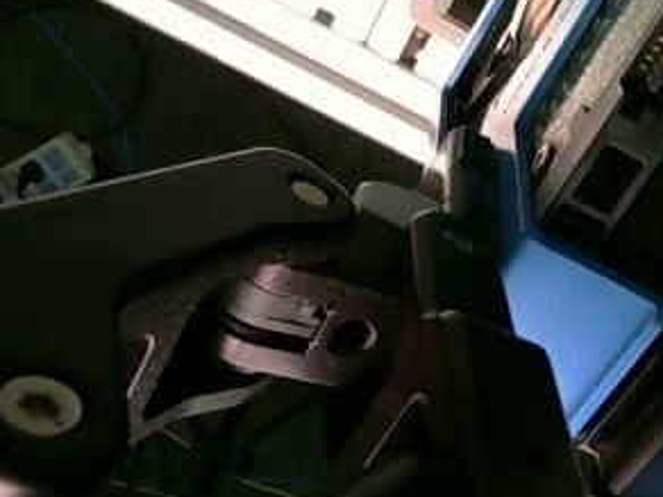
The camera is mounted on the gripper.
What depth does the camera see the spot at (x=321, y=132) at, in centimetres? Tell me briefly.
133.2 cm or so.

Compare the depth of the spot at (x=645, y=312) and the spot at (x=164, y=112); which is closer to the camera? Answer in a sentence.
That would be the spot at (x=645, y=312).

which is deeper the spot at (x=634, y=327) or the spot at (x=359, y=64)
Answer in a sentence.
The farther one is the spot at (x=359, y=64).

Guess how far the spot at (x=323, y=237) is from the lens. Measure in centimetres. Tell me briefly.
About 10.9 cm.

